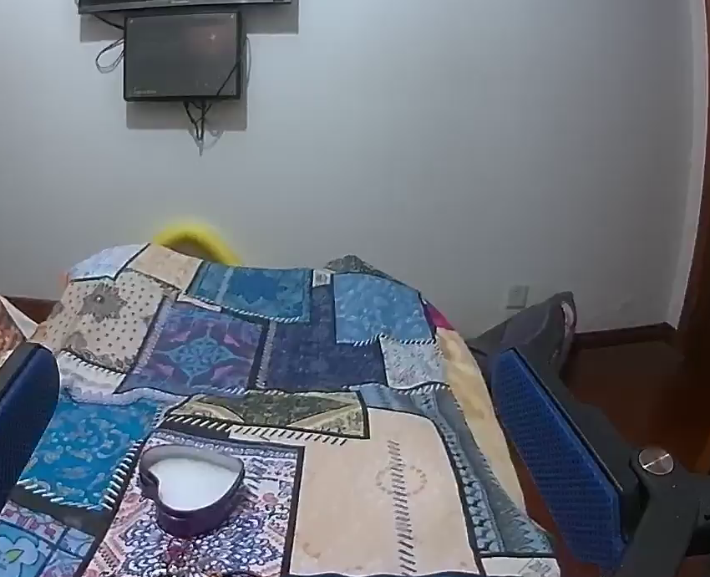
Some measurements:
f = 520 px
Pixel (76, 25) — depth? -> Somewhere near 1414 mm.
checking depth order, pixel (169, 498) or pixel (573, 31) nearer the camera? -> Going with pixel (169, 498).
Please determine whether pixel (358, 373) is closer to the camera than pixel (624, 487). -> no
Who's farther from the camera here, pixel (261, 382) or pixel (580, 94)? -> Probably pixel (580, 94).
need distance pixel (76, 25) to pixel (624, 487) -> About 1904 mm apart.
